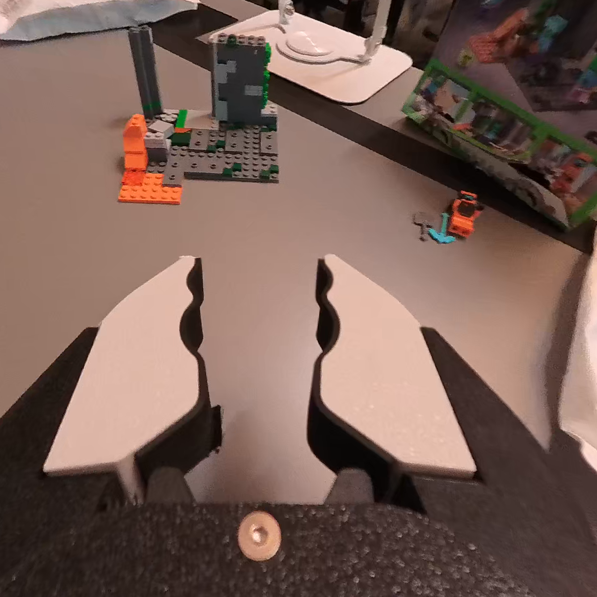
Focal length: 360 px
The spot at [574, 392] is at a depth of 21.9 cm.
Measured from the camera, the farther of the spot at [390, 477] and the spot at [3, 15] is the spot at [3, 15].
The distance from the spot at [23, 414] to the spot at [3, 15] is 54.6 cm.
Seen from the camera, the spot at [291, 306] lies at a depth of 24.1 cm.
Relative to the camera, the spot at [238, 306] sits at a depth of 23.4 cm.
